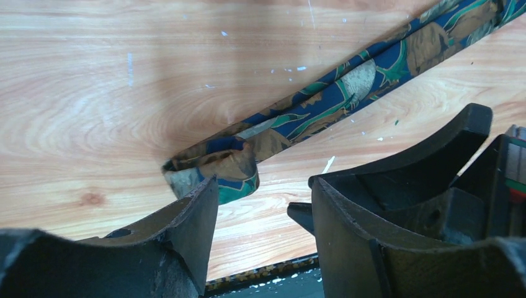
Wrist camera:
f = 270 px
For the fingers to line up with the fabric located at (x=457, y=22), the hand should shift eighteen centimetres right.
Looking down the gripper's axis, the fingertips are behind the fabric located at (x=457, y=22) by seventeen centimetres.
